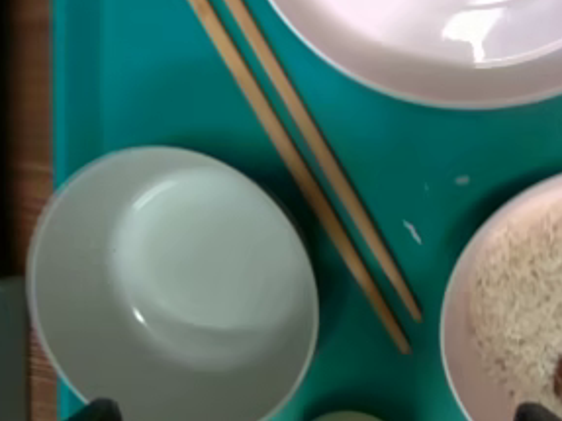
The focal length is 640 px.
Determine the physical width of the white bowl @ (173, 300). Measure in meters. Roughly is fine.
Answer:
0.12 meters
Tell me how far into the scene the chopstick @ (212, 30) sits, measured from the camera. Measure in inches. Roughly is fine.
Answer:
11 inches
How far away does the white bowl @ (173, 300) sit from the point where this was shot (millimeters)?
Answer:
297 millimeters
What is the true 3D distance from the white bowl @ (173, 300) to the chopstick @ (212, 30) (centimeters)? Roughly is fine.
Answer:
12 centimeters
